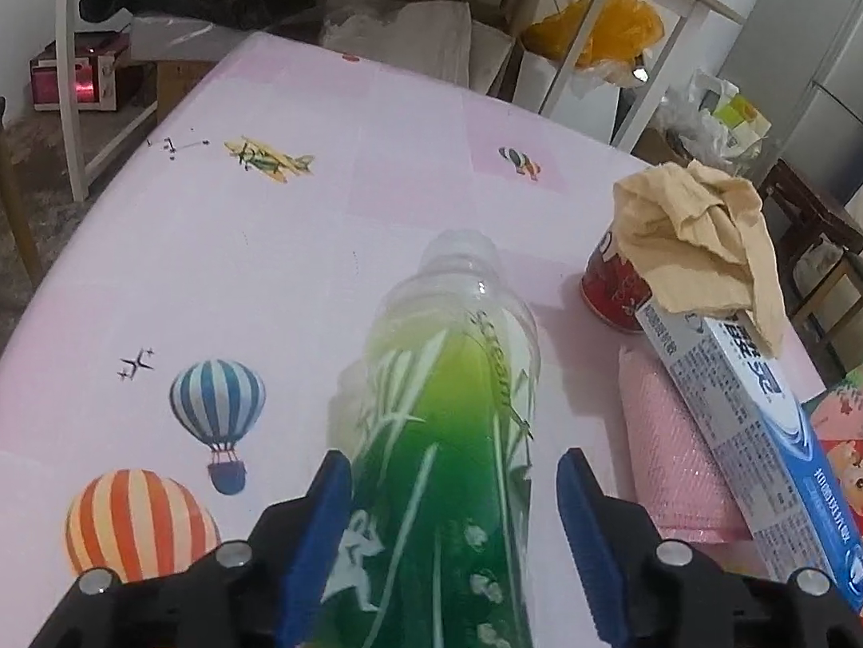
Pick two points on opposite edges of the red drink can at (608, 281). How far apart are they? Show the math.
Actual size ~ 5.4 cm
Edges: (591, 256), (639, 327)
Apparent size = sqrt((639 - 591)**2 + (327 - 256)**2) = 86 px
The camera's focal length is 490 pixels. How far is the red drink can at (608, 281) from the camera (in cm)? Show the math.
Depth = focal length * actual size / apparent size = 490 * 5.4 / 86 = 30.8 cm
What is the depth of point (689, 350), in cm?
22.2
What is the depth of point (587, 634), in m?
0.167
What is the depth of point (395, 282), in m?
0.267
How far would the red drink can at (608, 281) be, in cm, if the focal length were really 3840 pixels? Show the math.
Depth = focal length * actual size / apparent size = 3840 * 5.4 / 86 = 241.1 cm
